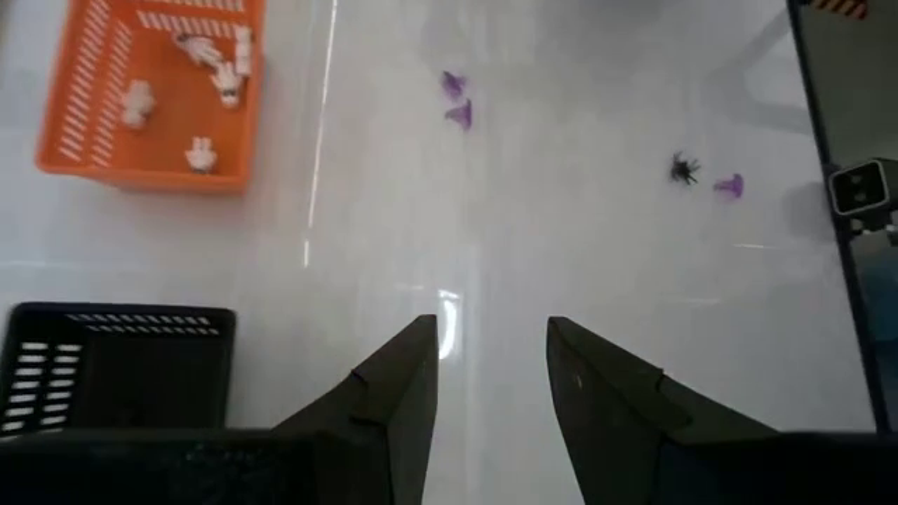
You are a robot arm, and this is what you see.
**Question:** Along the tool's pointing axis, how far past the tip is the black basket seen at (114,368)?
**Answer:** 147 millimeters

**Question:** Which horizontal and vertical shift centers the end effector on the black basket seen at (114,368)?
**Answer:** 225 millimeters to the left; 108 millimeters down

